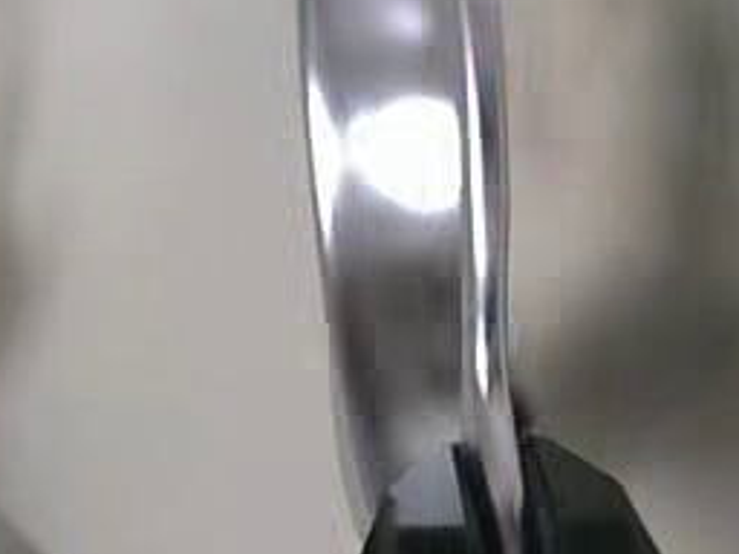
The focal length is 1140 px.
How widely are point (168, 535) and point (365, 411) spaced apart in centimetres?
21.6

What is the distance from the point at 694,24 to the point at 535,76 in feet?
0.121

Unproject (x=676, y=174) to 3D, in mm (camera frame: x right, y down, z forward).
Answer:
(51, -17, 189)

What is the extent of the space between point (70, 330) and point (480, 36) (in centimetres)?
38.1

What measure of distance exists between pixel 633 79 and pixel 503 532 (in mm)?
125

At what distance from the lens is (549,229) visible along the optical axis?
0.692ft

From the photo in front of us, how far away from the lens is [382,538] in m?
0.086

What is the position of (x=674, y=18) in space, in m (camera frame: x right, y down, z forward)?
(0.050, -0.042, 0.189)

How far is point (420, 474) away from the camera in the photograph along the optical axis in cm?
9.3

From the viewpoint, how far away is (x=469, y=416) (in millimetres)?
97

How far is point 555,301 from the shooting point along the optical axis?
210mm

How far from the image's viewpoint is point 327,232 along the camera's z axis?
7.10 inches

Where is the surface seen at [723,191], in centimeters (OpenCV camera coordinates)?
(5.6, -1.3, 18.2)

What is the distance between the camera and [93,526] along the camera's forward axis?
42.5 cm

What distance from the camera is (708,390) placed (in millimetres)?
184

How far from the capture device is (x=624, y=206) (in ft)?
0.647
